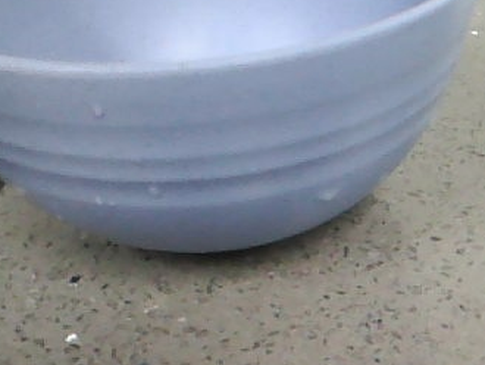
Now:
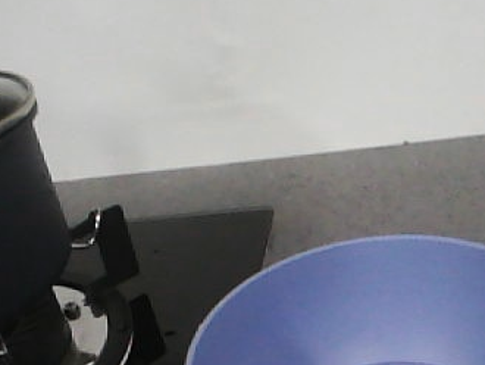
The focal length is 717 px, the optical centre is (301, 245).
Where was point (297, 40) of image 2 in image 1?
out of view
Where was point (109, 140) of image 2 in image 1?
out of view
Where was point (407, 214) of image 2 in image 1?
out of view
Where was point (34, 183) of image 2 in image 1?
out of view
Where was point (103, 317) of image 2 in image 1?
out of view
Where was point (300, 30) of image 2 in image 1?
out of view
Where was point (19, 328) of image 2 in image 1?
out of view
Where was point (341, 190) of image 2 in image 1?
out of view
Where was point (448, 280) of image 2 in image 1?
out of view
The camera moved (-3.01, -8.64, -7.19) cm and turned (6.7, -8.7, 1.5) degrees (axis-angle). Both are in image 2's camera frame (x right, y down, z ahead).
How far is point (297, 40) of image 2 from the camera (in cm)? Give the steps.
Same point in image 1: out of view, so can't triangulate
Estimated depth ≈ 57.2 cm
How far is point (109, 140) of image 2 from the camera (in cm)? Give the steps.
Same point in image 1: out of view, so can't triangulate
Estimated depth ≈ 61.8 cm
